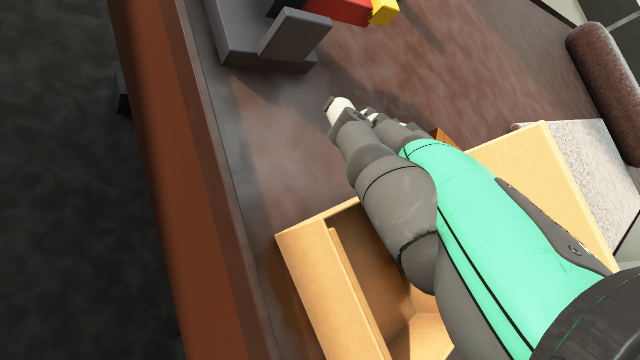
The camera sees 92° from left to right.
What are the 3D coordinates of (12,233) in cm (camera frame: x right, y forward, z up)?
(-67.4, 68.5, -11.7)

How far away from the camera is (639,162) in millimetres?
1167

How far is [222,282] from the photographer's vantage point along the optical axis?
27.8 cm

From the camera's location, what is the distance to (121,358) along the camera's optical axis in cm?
72.4

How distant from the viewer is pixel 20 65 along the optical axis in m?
0.789

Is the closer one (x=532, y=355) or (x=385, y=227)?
(x=532, y=355)

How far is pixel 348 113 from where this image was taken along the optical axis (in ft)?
0.486

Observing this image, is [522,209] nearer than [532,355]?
No

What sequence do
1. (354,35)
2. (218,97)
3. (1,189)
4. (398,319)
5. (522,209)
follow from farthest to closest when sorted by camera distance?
1. (1,189)
2. (354,35)
3. (398,319)
4. (218,97)
5. (522,209)

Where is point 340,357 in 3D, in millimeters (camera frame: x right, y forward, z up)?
(16, 241, -137)

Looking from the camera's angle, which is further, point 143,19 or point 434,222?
point 143,19

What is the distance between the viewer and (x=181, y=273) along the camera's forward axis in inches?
15.19

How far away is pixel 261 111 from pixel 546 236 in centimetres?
26.1

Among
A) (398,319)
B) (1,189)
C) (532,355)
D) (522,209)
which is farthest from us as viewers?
(1,189)

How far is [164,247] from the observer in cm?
43.9

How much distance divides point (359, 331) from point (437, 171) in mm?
153

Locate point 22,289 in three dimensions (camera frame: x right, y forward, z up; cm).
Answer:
(-63.5, 66.7, -23.4)

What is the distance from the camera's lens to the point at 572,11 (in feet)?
7.788

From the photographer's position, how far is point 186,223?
0.339 metres

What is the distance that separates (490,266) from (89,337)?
0.907 meters

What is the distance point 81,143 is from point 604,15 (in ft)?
10.443

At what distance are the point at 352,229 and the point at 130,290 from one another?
71.8cm

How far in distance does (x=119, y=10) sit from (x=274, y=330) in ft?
1.618
